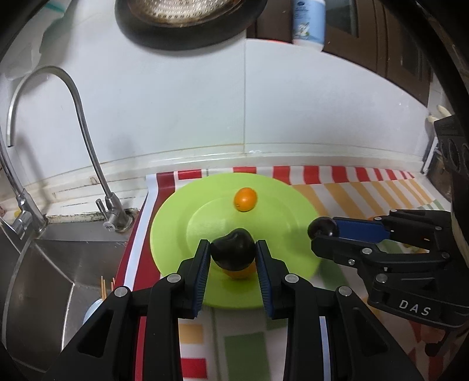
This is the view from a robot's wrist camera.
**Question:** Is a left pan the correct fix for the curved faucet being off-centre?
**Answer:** Yes

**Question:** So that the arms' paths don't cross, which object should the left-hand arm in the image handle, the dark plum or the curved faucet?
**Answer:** The curved faucet

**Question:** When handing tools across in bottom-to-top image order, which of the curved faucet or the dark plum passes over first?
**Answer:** The dark plum

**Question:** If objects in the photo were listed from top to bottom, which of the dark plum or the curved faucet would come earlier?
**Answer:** The curved faucet

